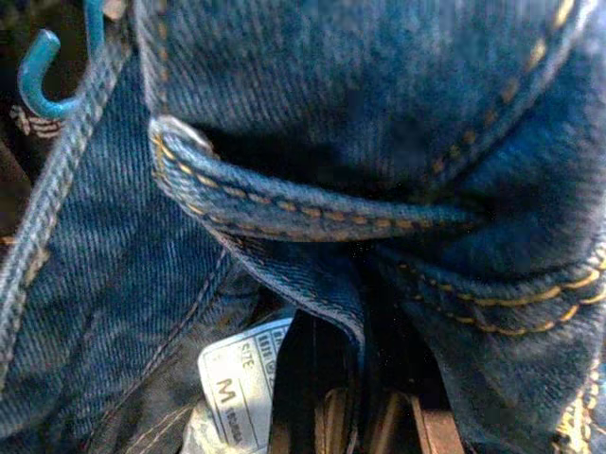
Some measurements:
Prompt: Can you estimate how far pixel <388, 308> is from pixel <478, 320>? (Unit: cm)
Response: Close to 1.6cm.

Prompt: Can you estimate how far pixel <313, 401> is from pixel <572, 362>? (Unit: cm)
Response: Close to 4.3cm.

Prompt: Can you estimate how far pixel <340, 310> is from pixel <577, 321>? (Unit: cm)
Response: Close to 3.8cm.

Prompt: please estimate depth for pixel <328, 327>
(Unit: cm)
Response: I'd say 6.9cm.

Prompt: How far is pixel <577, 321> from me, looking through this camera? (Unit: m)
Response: 0.061m.

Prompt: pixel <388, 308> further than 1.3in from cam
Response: Yes.

